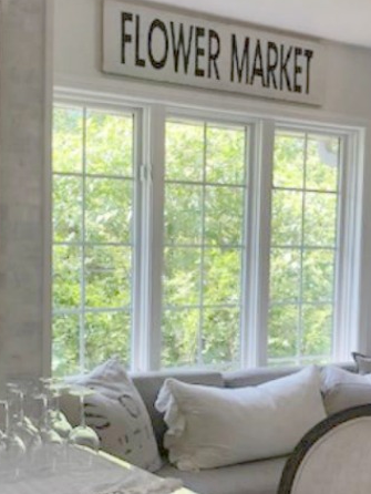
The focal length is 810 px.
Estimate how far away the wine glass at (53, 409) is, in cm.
200.0
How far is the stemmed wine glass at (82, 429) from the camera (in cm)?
204.7
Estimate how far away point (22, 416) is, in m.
1.962
